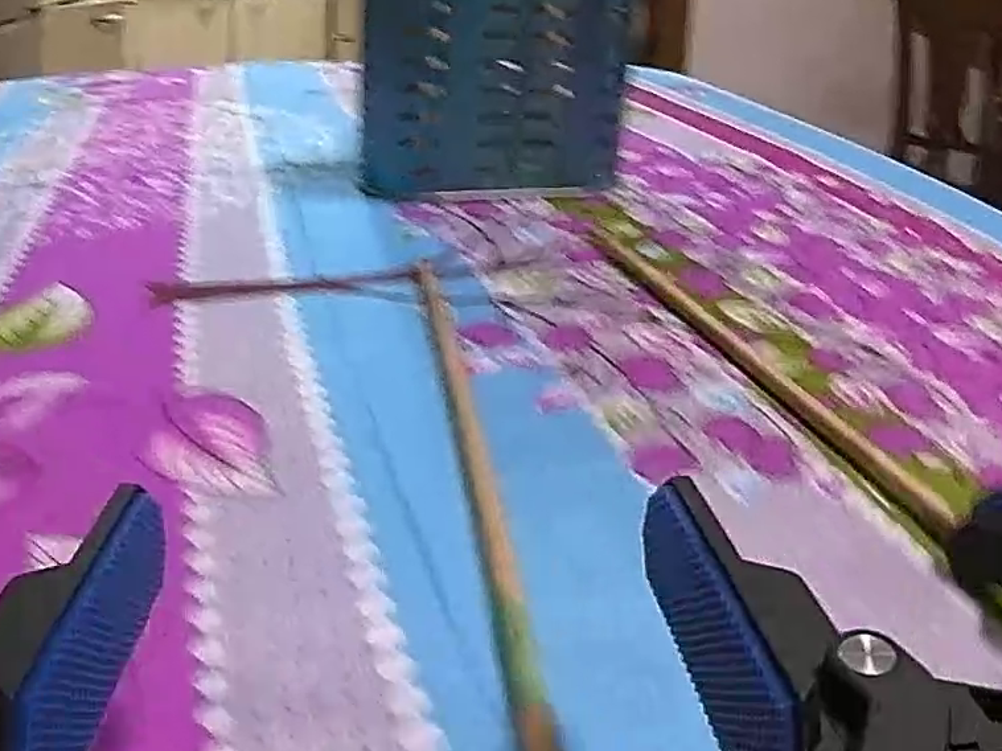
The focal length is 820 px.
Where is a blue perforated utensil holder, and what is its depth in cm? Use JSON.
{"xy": [495, 36], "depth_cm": 37.5}
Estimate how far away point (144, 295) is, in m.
0.295
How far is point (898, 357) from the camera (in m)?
0.260
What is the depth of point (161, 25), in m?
3.032
